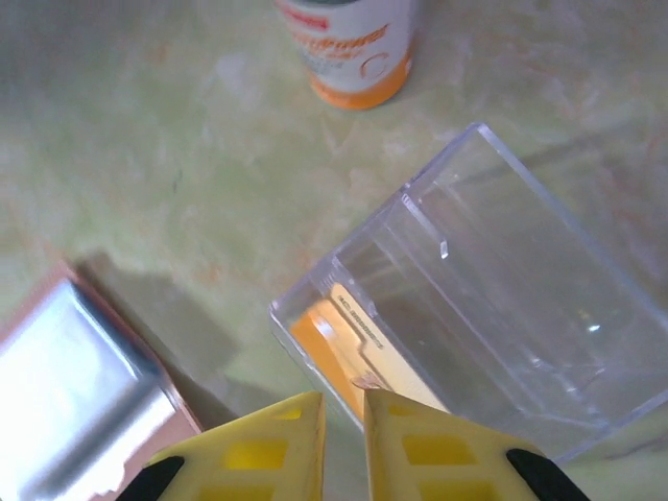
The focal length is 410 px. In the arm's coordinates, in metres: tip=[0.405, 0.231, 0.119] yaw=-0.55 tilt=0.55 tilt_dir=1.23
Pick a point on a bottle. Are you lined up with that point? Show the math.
Bottle: pixel (350, 42)
Spot straight below the gripper: (365, 361)
Error right in the picture ≈ 0.001 m
Error up in the picture ≈ 0.112 m
Picture right, in the arm's axes = (cos(yaw), sin(yaw)) = (cos(-0.55), sin(-0.55)) = (0.853, -0.523)
Picture up, in the arm's axes = (-sin(yaw), cos(yaw)) = (0.523, 0.853)
Move = error right × picture right + error up × picture up = 0.001 × (0.853, -0.523) + 0.112 × (0.523, 0.853) = (0.059, 0.095) m
Goal = tip + move = (0.405, 0.231) + (0.059, 0.095) = (0.464, 0.326) m
Distance to move = √(0.059² + 0.095²) = 0.112 m
Lined up (within 0.02 m)? 0.112 ≥ 0.02, so no
